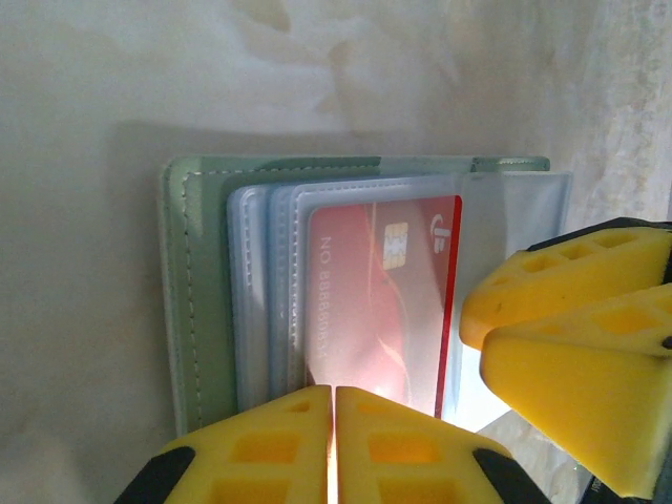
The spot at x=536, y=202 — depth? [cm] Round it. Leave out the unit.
15
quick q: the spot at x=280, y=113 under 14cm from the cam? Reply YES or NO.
YES
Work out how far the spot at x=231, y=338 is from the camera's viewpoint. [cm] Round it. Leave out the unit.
8
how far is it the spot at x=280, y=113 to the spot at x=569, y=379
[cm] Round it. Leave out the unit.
8
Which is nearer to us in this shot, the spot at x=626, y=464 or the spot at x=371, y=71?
spot at x=626, y=464
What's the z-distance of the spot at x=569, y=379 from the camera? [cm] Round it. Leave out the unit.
9
